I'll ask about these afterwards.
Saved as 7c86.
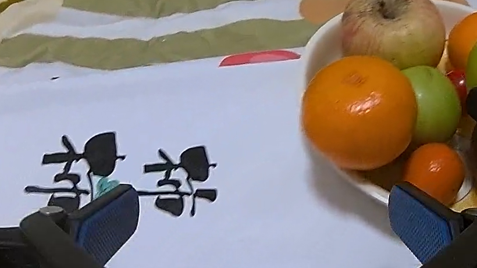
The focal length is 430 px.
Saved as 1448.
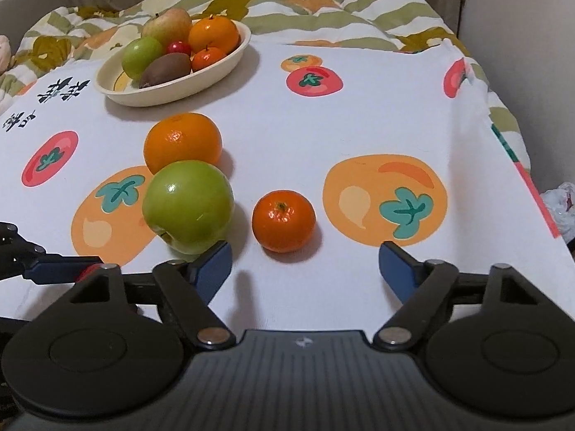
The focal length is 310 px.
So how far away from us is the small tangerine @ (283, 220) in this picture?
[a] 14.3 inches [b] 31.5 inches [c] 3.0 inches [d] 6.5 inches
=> d
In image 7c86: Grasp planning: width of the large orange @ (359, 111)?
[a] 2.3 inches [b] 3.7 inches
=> a
